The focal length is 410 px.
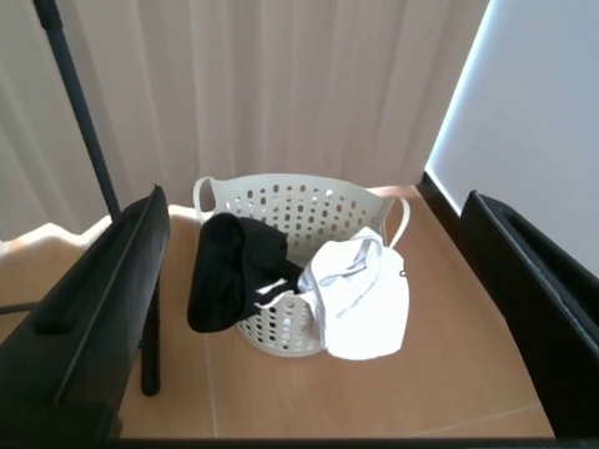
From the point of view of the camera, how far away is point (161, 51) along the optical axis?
963 millimetres

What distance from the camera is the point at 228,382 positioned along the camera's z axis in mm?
963

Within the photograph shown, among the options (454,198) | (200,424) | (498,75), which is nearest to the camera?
(200,424)

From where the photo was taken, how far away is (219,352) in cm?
101.5

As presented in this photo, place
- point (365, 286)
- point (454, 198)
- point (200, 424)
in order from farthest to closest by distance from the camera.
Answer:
point (454, 198)
point (200, 424)
point (365, 286)

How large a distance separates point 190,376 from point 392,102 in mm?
936

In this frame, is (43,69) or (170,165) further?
(170,165)

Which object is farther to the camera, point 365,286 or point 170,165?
point 170,165

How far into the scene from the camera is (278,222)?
1136mm

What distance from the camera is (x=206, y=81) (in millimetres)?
1033

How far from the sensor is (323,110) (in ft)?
3.863

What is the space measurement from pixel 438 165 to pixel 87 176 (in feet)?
3.655

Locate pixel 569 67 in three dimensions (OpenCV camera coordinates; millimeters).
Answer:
(576, -334, 881)

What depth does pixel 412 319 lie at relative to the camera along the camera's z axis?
112.2 centimetres

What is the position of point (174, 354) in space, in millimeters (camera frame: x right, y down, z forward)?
(-311, 322, 1000)

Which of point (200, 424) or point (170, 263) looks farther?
point (170, 263)

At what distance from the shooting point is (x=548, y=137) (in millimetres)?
959

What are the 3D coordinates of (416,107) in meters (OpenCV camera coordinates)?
(0.354, -0.357, 1.252)

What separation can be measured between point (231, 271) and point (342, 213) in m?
0.416

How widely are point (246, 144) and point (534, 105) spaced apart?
751mm

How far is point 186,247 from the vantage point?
125.2 cm

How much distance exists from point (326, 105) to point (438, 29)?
13.73 inches

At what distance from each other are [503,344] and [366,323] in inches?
22.26
